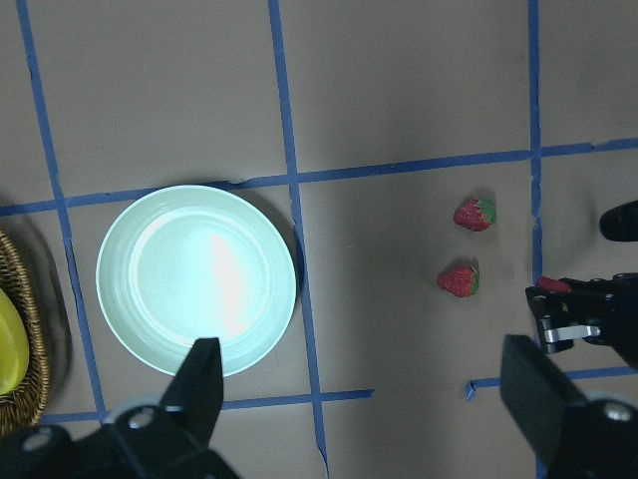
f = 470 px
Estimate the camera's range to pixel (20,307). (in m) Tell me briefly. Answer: Maybe 0.472 m.
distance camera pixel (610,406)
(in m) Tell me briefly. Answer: It's about 0.100 m away.
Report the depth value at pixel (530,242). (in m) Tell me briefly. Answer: Close to 0.470 m.
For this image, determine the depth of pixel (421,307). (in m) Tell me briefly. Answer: It's about 0.485 m away.
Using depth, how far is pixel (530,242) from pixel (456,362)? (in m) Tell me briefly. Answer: I'd say 0.147 m.
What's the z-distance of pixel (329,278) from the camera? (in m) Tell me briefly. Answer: The depth is 0.480 m.
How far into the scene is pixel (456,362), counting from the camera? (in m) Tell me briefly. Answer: Maybe 0.497 m.
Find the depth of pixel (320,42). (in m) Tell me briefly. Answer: That's 0.437 m.
